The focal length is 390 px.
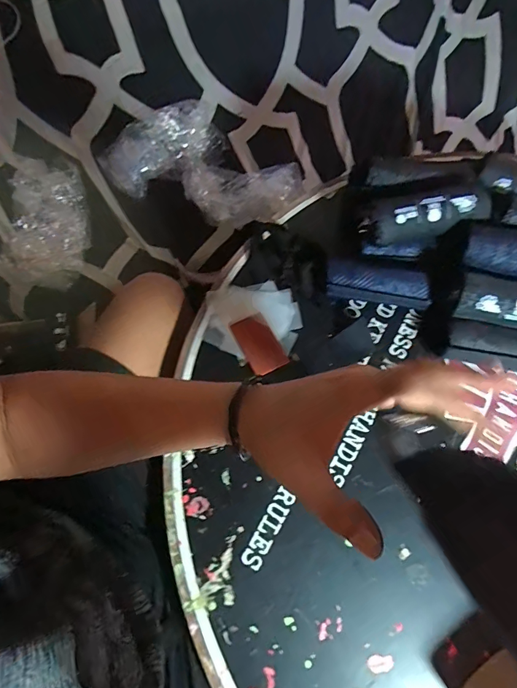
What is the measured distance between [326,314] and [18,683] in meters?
0.472

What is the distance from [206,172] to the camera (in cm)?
95.0

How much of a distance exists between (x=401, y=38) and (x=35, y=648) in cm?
143.1

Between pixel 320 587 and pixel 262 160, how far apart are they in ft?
3.390

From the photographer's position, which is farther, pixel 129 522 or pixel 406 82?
pixel 406 82

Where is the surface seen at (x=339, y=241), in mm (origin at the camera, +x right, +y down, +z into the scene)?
(121, -154, 581)

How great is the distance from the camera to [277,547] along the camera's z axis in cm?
44.5

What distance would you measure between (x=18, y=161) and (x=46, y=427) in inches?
35.20

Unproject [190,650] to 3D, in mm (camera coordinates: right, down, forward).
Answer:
(-72, 326, 414)

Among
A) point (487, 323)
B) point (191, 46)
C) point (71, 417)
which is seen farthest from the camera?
point (191, 46)

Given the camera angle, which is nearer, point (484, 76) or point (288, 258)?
point (288, 258)

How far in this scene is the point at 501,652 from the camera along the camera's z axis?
0.397 m

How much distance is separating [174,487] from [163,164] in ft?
2.610

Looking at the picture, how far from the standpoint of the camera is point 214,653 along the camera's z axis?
0.406 metres

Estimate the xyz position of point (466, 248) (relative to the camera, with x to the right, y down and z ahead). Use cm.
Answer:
(25.8, -11.9, 48.4)

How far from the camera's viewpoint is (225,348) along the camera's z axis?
54.3 cm

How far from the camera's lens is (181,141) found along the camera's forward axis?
0.946 m

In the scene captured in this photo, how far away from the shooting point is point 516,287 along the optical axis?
1.566ft

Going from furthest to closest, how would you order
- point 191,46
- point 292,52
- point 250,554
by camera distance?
1. point 292,52
2. point 191,46
3. point 250,554

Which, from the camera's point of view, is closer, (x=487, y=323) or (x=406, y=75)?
(x=487, y=323)

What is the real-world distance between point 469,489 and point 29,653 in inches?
17.22

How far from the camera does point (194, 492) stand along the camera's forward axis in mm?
470

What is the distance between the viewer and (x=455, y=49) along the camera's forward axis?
1097mm
